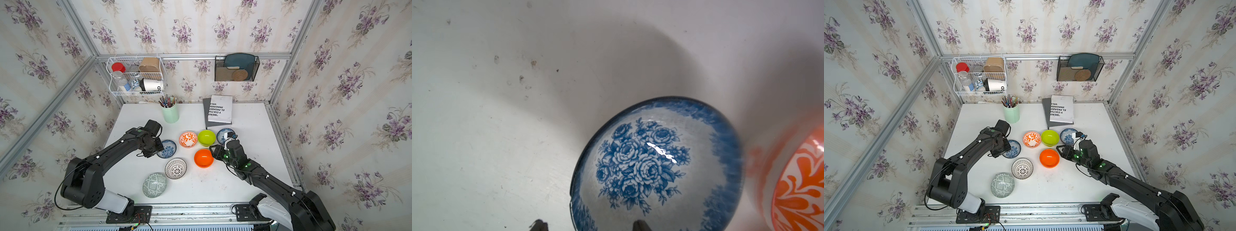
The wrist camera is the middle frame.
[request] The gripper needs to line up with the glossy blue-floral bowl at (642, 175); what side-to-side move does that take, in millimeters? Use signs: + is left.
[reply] -47
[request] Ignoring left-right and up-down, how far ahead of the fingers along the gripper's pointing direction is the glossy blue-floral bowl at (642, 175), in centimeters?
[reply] 6.5
